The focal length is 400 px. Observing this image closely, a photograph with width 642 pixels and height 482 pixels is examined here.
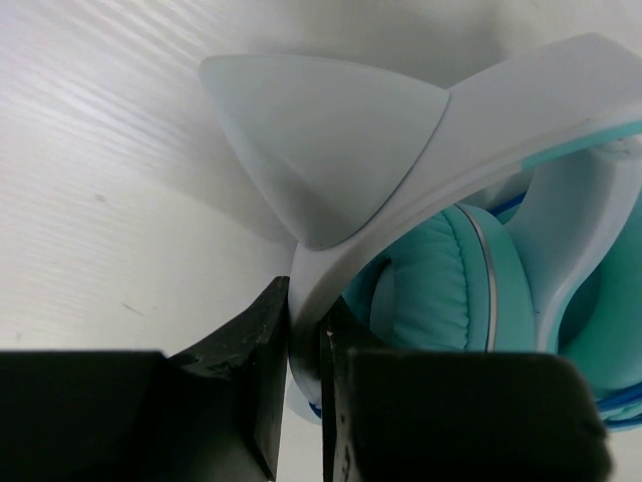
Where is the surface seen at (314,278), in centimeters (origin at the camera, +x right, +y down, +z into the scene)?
(-0.2, 0.8, 9.7)

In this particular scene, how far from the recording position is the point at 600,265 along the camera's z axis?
10.9 centimetres

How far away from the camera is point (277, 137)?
0.278 ft

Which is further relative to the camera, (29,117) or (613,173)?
(29,117)

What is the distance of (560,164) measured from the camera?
0.092m

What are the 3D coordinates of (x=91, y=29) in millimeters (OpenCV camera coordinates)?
(-64, -60, 109)

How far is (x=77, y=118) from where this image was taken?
0.405ft

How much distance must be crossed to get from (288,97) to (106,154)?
3.13 inches

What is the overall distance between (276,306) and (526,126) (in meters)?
0.076

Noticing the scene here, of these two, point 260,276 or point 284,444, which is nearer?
point 260,276

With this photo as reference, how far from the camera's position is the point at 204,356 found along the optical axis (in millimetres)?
76

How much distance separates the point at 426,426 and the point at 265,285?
149 mm

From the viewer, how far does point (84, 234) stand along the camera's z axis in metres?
0.151

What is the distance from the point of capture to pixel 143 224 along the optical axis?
0.492 feet

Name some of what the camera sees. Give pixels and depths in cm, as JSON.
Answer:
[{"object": "headband", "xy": [430, 167], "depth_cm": 7.8}, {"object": "headphones", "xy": [451, 291], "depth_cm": 9.9}]

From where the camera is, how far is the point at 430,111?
8.2 centimetres

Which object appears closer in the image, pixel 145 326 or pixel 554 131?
pixel 554 131

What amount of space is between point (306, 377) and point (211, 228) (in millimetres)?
72
